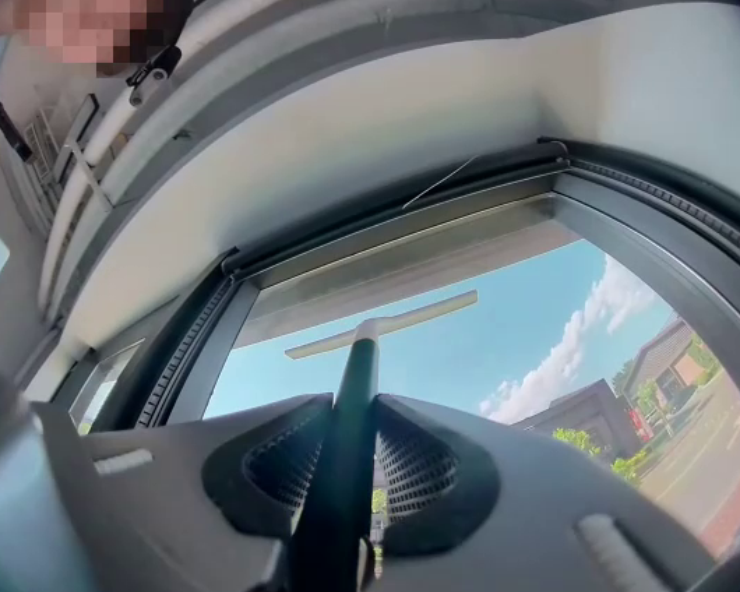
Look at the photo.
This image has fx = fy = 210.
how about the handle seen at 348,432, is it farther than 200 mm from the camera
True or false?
false
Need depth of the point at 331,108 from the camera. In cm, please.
33.0 cm
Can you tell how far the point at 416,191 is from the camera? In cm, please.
34.4 cm
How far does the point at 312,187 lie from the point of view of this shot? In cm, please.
42.7 cm
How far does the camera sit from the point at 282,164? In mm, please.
387 mm
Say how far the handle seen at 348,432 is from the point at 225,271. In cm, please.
45.2 cm
